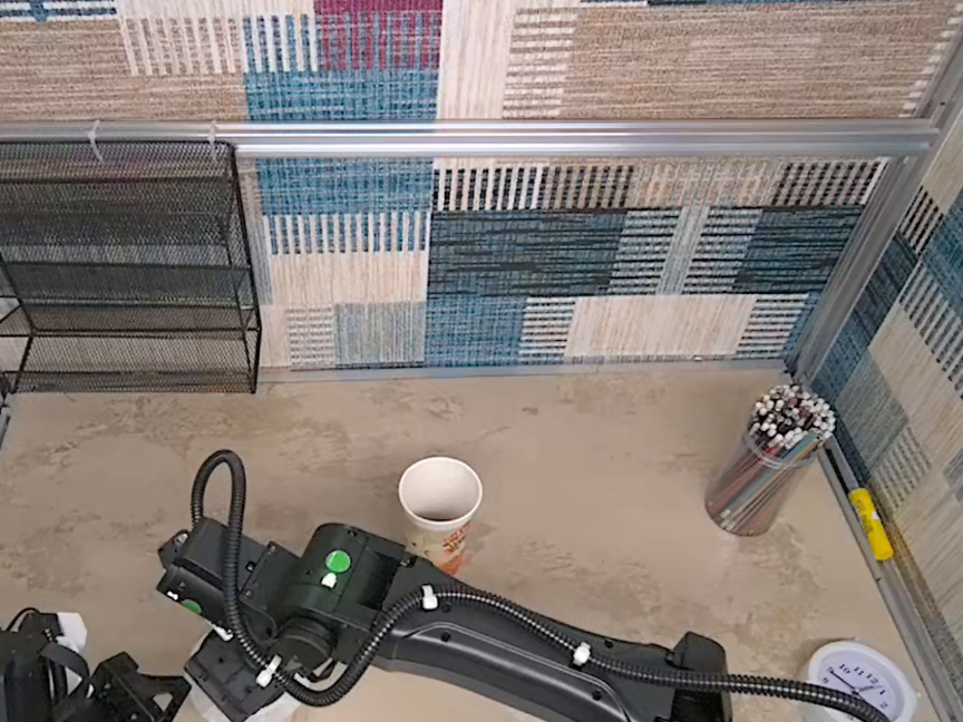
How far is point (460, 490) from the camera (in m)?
0.906
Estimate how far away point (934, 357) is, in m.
0.993
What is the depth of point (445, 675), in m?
0.523
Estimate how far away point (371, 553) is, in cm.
53.8
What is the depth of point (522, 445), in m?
1.151
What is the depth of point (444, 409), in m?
1.193
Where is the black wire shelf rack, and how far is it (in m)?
(84, 265), 1.125 m
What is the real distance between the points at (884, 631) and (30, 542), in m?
1.027
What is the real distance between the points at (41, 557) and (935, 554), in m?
1.079
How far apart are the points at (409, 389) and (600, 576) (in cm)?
38.6
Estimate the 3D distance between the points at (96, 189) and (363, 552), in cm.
71.9
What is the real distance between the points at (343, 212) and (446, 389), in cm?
29.7
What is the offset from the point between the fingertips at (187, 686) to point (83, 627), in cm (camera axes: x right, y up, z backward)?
-8.0, 5.8, 3.2
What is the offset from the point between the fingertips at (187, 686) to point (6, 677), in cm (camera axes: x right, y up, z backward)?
-7.2, 6.0, 20.1
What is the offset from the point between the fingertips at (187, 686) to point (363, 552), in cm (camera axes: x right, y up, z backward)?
15.5, 14.0, 20.0
